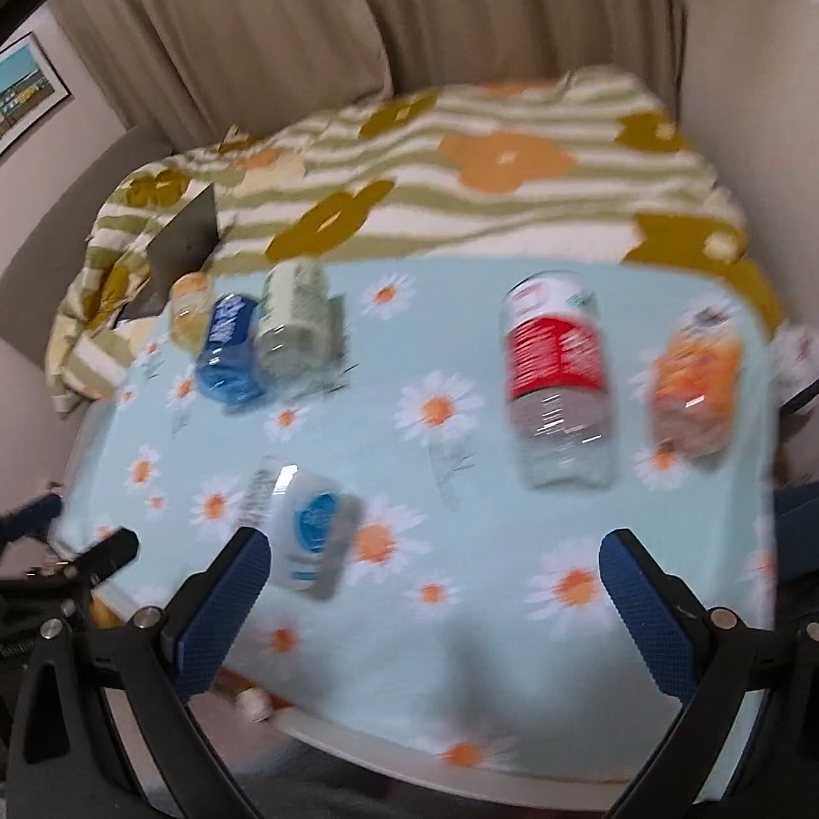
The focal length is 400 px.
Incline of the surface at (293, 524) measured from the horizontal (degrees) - 59°
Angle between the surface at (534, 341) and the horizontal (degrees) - 27°
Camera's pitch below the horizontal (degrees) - 58°
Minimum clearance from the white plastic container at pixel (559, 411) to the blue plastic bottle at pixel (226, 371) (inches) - 8 inches
